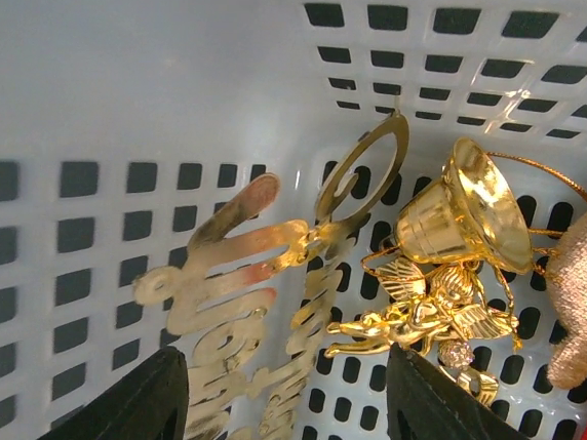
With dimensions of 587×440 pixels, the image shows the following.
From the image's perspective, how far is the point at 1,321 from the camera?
6.4cm

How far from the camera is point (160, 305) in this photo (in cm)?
9.6

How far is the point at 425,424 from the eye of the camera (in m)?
0.070

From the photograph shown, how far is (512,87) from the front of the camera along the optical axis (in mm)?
79

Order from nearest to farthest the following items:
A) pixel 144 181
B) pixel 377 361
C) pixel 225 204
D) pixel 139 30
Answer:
1. pixel 139 30
2. pixel 144 181
3. pixel 225 204
4. pixel 377 361

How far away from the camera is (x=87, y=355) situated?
0.266ft

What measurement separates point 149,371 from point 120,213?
0.103ft

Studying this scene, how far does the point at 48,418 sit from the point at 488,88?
10.9 cm

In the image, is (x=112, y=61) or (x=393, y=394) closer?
(x=112, y=61)

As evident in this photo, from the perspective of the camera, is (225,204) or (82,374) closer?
(82,374)

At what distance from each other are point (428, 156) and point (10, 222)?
0.336ft

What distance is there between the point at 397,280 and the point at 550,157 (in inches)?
2.07

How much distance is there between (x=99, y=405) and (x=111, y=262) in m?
0.028

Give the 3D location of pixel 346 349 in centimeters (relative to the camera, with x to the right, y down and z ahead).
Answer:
(1.7, 4.1, 12.8)

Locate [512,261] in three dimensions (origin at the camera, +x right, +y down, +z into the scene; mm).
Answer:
(54, 10, 100)

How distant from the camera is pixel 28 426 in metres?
0.073

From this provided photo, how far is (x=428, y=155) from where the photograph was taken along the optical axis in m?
0.118

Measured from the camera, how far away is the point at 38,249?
6.7 centimetres

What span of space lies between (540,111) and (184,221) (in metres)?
0.082

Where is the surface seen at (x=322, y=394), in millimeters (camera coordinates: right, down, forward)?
(10, 62, 141)

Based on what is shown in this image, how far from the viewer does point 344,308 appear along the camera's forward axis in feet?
0.437

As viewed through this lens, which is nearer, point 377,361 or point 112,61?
point 112,61

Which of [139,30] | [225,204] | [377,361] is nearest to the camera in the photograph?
[139,30]
